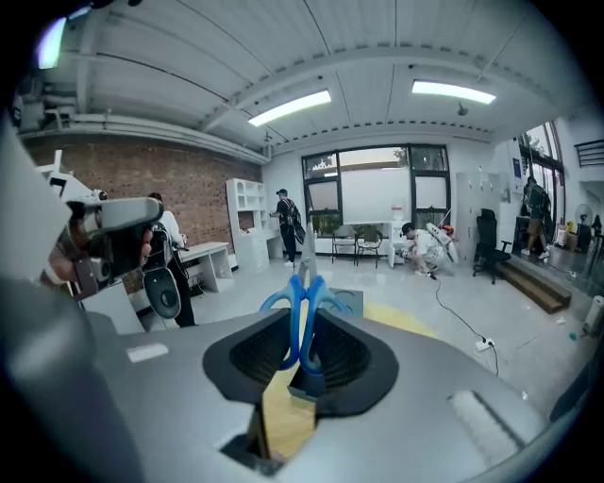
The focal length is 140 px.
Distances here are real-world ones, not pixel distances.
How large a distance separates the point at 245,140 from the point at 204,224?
2.01 meters

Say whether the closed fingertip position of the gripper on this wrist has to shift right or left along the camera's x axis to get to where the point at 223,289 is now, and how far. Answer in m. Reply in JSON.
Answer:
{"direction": "left", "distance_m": 1.280}

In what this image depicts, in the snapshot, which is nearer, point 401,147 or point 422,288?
point 422,288

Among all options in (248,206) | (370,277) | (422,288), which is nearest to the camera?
(422,288)

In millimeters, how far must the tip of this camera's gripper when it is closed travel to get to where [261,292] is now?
2055

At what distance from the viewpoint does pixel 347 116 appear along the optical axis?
202.9 centimetres

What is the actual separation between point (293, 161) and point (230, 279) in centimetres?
297.5

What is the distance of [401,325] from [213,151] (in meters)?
3.41

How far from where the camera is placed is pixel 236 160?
274.0 cm

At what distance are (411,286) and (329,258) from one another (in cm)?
175.4

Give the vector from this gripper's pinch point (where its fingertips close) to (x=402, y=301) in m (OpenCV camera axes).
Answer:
(1.180, 0.713, 1.309)

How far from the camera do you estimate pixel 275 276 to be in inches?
94.94

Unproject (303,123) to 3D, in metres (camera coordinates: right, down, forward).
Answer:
(-0.029, -2.182, 2.249)

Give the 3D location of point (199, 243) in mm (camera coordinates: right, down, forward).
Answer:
(-1830, 105, 2121)

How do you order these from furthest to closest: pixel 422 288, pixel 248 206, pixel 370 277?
pixel 248 206, pixel 370 277, pixel 422 288

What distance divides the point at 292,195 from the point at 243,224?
1.38 meters

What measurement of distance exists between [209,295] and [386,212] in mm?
3752

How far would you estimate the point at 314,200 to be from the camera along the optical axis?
11.596ft

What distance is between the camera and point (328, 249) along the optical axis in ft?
10.81

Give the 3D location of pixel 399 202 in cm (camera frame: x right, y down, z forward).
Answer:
(209.0, -78.4, 272.9)

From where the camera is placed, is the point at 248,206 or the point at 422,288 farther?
the point at 248,206

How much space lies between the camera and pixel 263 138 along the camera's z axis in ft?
8.65

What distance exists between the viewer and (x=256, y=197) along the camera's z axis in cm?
308.3

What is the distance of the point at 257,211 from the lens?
3177mm

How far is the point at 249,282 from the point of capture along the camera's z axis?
223.3 centimetres

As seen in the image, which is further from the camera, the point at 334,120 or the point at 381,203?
the point at 381,203

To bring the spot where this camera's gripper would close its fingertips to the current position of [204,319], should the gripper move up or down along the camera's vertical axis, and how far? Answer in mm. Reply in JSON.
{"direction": "down", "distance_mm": 903}
